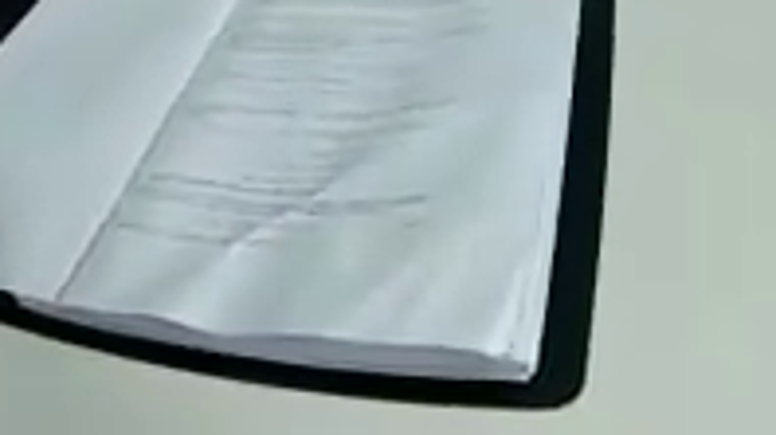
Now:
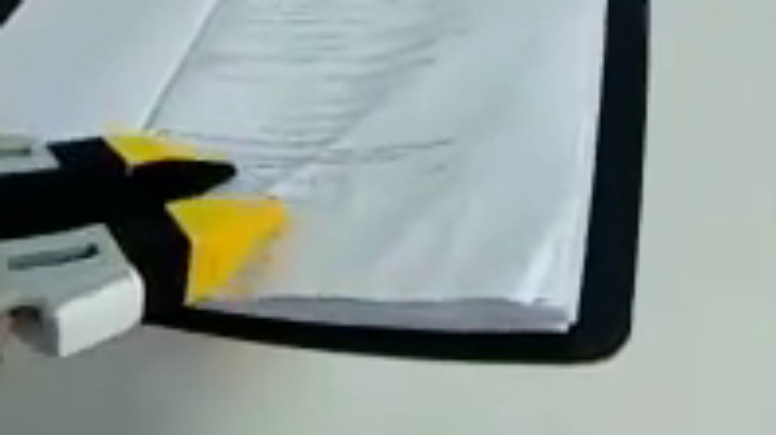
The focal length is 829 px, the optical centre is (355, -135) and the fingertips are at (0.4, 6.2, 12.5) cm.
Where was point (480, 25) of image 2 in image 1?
[455, 94]
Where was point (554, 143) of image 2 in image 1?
[520, 206]
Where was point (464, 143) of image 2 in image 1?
[437, 201]
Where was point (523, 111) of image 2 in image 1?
[492, 175]
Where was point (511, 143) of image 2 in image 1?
[481, 204]
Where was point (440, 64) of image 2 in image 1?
[417, 128]
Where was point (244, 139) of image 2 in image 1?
[228, 185]
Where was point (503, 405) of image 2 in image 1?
out of view
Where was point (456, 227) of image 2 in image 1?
[428, 280]
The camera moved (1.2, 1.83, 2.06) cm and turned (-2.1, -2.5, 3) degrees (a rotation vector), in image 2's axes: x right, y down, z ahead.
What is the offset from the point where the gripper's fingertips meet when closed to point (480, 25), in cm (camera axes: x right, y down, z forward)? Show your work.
Same point in image 1: (455, 94)
Lens distortion: too large to triangulate
Depth ≈ 30.9 cm
Right of the camera ≈ 4.8 cm
Down from the camera ≈ 6.1 cm
Offset = (right, down, depth) - fingertips = (4.8, 6.1, 30.9) - (0.4, 6.2, 12.5) = (4.4, -0.1, 18.4) cm
Between the fingers? no
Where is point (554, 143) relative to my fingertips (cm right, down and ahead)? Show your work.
Same point in image 1: (520, 206)
Lens distortion: too large to triangulate
Depth ≈ 24.4 cm
Right of the camera ≈ 6.2 cm
Down from the camera ≈ 8.7 cm
Offset = (right, down, depth) - fingertips = (6.2, 8.7, 24.4) - (0.4, 6.2, 12.5) = (5.8, 2.5, 11.9) cm
Between the fingers? no
